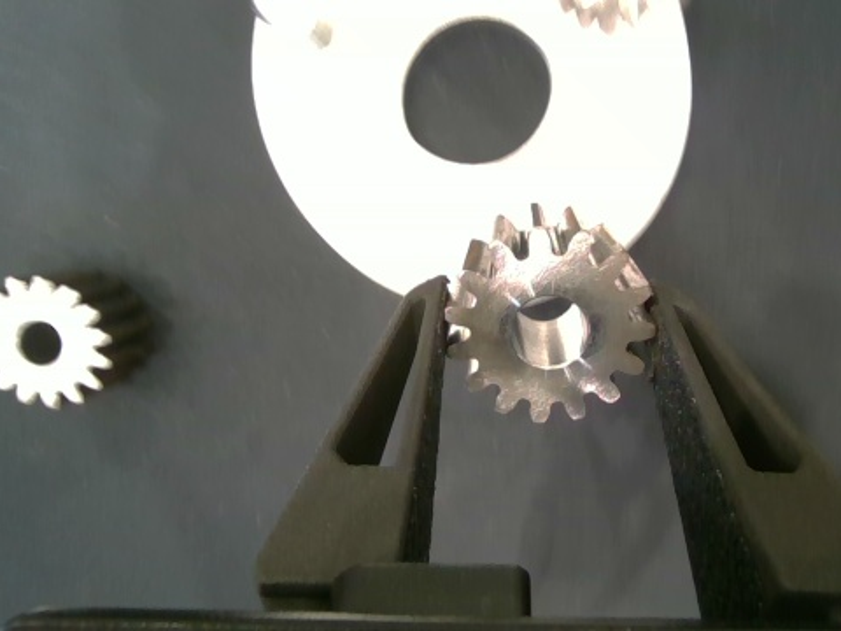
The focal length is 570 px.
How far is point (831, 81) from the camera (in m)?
0.190
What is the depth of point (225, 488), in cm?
21.1
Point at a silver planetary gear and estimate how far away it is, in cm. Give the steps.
Pixel: (549, 333)
Edges: (453, 288), (644, 339)
Size in pixels = sqrt((644 - 453)^2 + (339 - 288)^2) = 198 px
Actual size ≈ 3.9 cm
Depth = focal length * actual size / size in pixels = 570 * 3.9 / 198 = 11.2 cm
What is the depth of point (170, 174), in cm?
18.9
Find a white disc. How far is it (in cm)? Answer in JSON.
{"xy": [340, 158], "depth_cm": 18.4}
